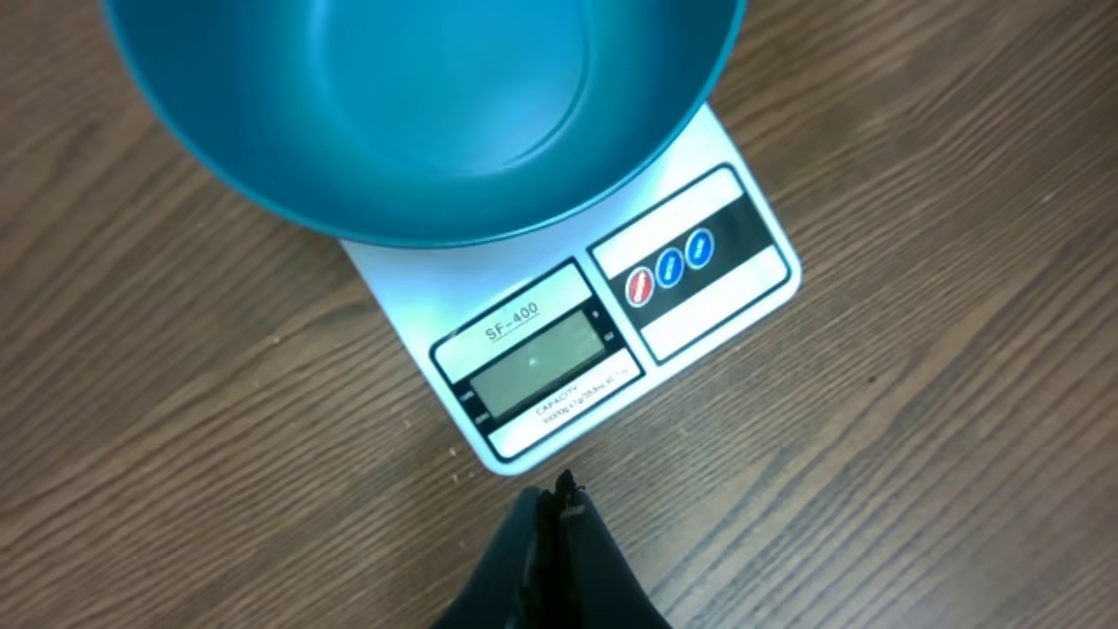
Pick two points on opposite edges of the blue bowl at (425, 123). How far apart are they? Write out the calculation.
Actual span ≈ 12.9 cm
Opposite edges: (166, 123), (685, 123)
Span in the image = 685 - 166 = 519 px
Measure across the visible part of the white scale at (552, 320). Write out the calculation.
Actual span ≈ 15.1 cm
Opposite edges: (419, 366), (745, 165)
Span in the image = √((745 - 419)² + (366 - 165)²) = 383 px
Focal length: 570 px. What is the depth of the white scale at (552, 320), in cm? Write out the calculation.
Distance from the camera = focal length × actual span / span in the image = 570 × 15.1 / 383 = 22.5 cm
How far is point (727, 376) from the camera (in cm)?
24.3
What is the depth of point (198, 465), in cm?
23.2
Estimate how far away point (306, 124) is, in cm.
19.2
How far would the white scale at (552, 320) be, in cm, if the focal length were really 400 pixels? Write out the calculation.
Distance from the camera = focal length × actual span / span in the image = 400 × 15.1 / 383 = 15.8 cm
